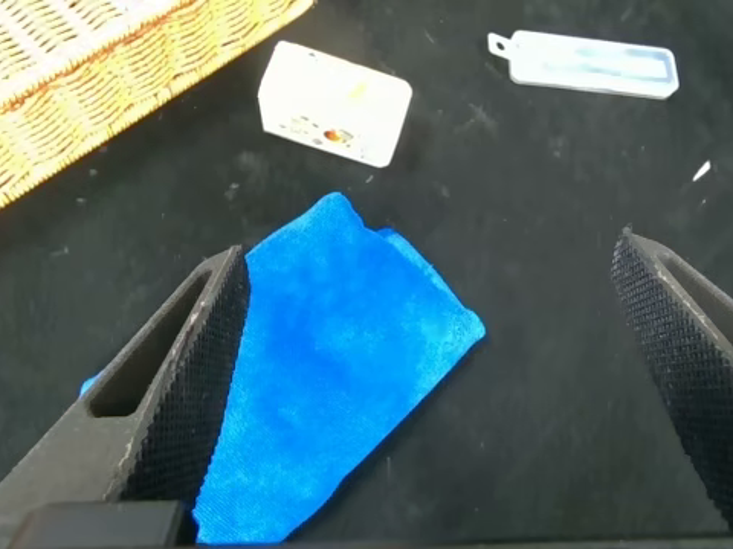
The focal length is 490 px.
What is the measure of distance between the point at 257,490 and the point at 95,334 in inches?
4.77

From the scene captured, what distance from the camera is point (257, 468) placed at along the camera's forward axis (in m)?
0.223

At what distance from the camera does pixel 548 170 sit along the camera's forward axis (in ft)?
1.056

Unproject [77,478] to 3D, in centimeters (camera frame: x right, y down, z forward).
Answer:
(-3.8, 2.7, 6.6)

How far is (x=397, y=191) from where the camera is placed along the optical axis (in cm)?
30.5

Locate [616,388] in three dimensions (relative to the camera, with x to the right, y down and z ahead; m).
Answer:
(0.149, 0.068, 0.287)

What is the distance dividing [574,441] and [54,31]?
0.348 meters

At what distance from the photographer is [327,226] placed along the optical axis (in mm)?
241

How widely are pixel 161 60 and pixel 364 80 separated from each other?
0.112 m

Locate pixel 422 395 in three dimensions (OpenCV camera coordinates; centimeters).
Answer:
(2.9, 6.3, 25.4)

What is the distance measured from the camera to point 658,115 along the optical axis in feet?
1.138

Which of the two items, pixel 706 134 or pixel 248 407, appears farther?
pixel 706 134

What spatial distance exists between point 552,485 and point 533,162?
0.655 feet

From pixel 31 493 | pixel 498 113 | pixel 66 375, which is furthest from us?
pixel 498 113

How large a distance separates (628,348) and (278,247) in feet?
0.715

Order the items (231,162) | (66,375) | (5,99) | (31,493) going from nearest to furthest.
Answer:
1. (31,493)
2. (5,99)
3. (66,375)
4. (231,162)

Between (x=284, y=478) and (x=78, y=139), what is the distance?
213 mm

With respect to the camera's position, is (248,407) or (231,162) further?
(231,162)

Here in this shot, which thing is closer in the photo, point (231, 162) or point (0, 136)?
point (0, 136)

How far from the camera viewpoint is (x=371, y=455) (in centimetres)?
26.2

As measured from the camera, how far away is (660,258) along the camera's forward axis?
102mm

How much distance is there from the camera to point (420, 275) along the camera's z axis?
0.264 meters

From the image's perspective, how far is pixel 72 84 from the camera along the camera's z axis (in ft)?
0.799
